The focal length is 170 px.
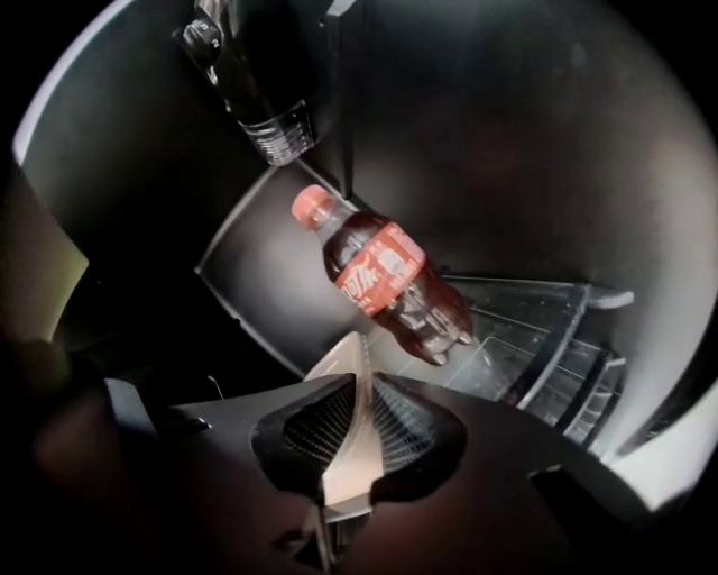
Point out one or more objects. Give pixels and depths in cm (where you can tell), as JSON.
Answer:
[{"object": "cola bottle", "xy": [386, 280], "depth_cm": 10.3}, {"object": "dark bottle", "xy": [252, 97]}]

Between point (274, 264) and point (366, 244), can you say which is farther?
point (274, 264)

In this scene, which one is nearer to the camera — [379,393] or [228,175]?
[379,393]

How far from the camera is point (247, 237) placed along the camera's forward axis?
276mm

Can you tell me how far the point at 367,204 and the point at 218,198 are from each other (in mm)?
256

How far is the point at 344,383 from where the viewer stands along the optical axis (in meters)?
0.094

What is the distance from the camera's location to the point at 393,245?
10.3 cm

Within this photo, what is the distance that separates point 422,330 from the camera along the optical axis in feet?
0.352

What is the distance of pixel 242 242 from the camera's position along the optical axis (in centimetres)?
27.6

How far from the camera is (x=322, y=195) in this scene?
0.113m

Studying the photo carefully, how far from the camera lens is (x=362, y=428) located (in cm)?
9.7

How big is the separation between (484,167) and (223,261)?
1.312 feet

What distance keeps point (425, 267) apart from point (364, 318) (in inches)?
7.91

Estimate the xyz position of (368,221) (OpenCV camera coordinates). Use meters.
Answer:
(0.004, -0.044, 0.107)

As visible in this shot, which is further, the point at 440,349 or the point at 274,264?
the point at 274,264

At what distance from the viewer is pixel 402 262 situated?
0.337ft

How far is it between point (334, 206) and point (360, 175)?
0.362 feet

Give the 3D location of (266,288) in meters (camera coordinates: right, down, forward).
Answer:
(-0.175, -0.002, 0.285)
